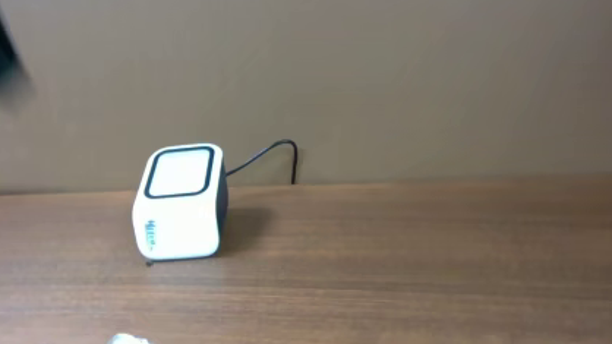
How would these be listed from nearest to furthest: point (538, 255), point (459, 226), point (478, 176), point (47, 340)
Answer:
point (47, 340) < point (538, 255) < point (459, 226) < point (478, 176)

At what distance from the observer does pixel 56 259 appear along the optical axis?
1.704 feet

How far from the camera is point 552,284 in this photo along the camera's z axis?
15.71 inches

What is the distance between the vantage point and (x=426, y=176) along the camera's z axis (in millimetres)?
615

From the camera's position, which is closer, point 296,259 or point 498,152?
point 296,259

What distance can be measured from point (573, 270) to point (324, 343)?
0.748 feet

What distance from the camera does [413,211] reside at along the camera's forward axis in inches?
21.32

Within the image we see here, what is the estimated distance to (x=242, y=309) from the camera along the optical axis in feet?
1.332

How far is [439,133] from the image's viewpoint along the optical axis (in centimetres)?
58.9

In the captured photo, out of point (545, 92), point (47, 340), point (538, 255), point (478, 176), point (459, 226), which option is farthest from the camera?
point (478, 176)

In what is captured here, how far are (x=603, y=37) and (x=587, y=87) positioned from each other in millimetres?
53

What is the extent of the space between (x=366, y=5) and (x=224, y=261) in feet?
1.051

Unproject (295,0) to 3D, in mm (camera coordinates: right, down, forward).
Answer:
(-13, -194, 550)

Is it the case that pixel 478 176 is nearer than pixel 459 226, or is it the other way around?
pixel 459 226

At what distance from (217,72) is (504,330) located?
0.430 m

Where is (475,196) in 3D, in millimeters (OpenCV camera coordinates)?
(196, 30, 561)

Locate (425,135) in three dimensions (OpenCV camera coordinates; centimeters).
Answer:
(14.6, -4.4, 59.3)

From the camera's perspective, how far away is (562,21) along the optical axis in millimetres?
520

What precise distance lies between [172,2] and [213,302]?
360 mm

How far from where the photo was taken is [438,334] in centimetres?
35.8

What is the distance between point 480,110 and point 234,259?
0.334 m

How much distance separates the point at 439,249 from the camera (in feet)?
1.527
